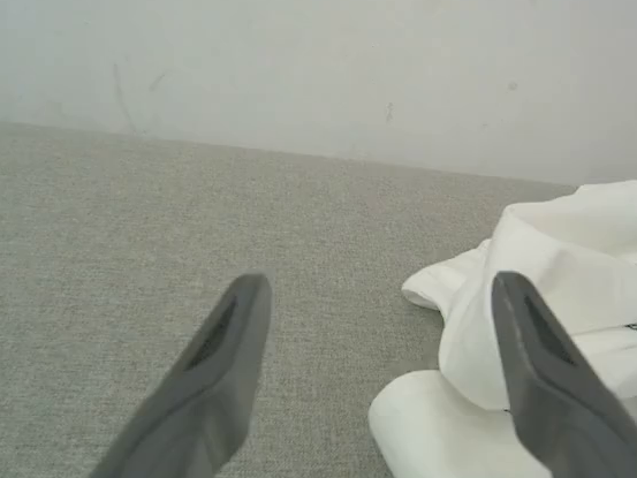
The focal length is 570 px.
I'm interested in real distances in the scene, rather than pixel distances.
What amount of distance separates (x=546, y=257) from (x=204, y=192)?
22.5cm

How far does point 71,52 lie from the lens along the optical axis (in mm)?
551

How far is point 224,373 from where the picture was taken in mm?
84

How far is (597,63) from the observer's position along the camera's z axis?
557 millimetres

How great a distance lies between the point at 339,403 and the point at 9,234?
19.0cm

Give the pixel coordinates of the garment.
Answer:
(590, 257)

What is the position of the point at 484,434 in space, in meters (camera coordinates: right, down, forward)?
(0.056, 0.067, 0.192)

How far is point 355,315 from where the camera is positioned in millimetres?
270

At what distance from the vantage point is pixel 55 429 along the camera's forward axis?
21.2cm

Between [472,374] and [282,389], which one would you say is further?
[282,389]

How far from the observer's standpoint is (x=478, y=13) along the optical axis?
0.528 m

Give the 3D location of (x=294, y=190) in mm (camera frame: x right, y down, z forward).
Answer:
(-16, -32, 377)

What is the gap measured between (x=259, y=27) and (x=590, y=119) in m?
0.368

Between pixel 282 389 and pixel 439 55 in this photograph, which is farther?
pixel 439 55

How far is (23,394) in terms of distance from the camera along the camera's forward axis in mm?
223

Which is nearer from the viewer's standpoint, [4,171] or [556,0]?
[4,171]

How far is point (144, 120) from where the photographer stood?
59.4 cm
